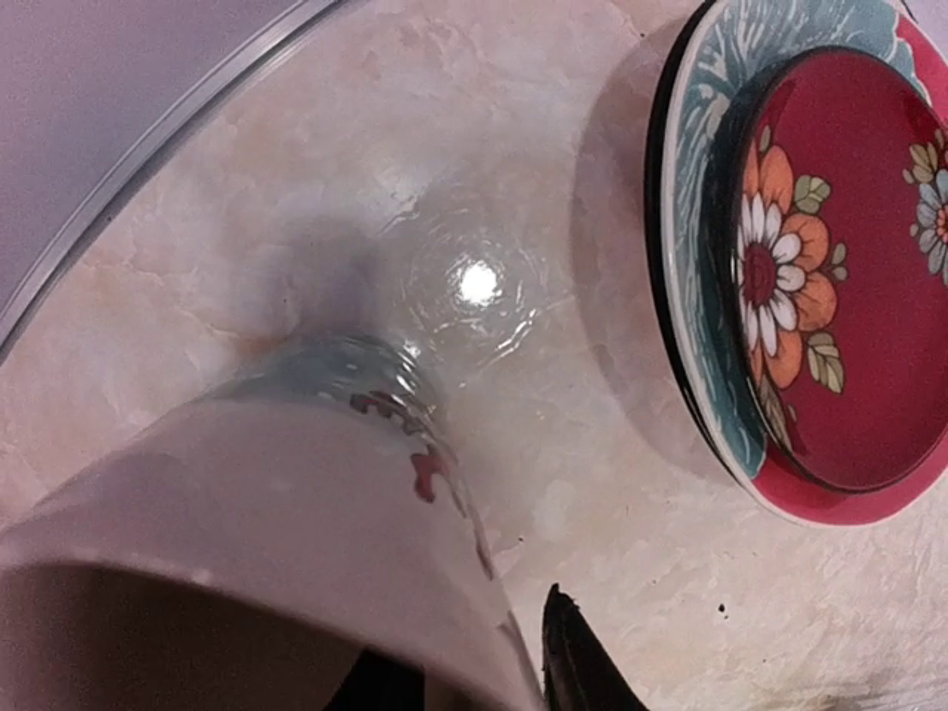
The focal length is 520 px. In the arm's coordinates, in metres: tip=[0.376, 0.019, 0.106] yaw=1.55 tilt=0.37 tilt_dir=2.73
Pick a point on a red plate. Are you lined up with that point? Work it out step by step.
Red plate: at (840, 215)
Going straight down, the gripper lands at: (439, 465)
Gap right in the picture ≈ 0.133 m
Gap up in the picture ≈ 0.091 m
Picture right, in the arm's axes = (cos(yaw), sin(yaw)) = (cos(1.55), sin(1.55)) = (0.021, 1.000)
Picture up, in the arm's axes = (-sin(yaw), cos(yaw)) = (-1.000, 0.021)
Move = gap right * picture right + gap up * picture up = 0.133 * (0.021, 1.000) + 0.091 * (-1.000, 0.021) = (-0.088, 0.135) m
Goal = tip + move = (0.376, 0.019) + (-0.088, 0.135) = (0.288, 0.154) m
Length of the move = sqrt((-0.088)^2 + 0.135^2) = 0.161 m
Lined up (within 0.02 m)? 0.161 >= 0.02, so no
